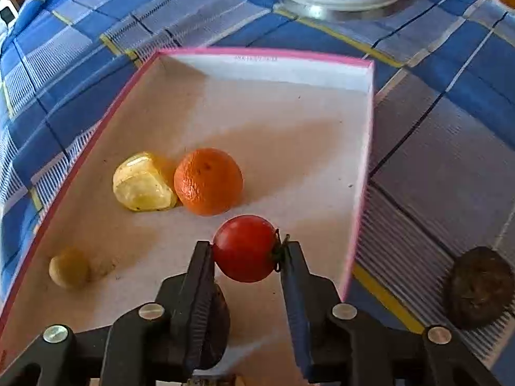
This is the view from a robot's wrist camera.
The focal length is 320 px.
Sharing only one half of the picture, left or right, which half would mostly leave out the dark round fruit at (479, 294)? left
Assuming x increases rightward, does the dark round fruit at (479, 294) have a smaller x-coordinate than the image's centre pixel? no
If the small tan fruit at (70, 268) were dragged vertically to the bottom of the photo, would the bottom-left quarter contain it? yes
